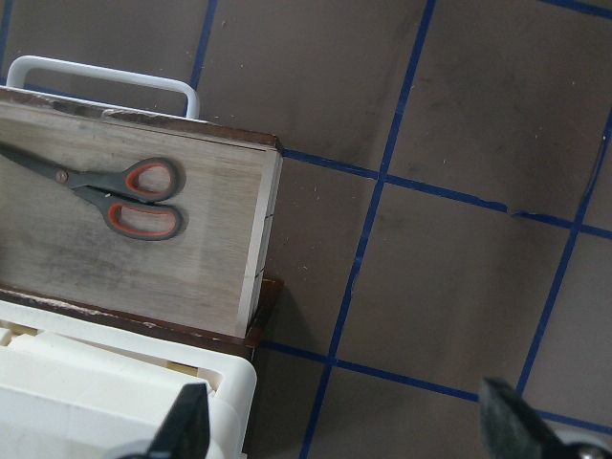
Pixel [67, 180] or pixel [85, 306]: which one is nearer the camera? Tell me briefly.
Pixel [85, 306].
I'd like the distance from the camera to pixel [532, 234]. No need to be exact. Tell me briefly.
Around 53 centimeters.
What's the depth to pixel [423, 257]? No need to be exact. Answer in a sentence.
That's 54 centimeters.
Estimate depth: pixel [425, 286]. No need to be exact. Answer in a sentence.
The camera is 54 centimeters from pixel [425, 286].
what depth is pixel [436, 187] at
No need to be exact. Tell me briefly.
53 centimeters from the camera.
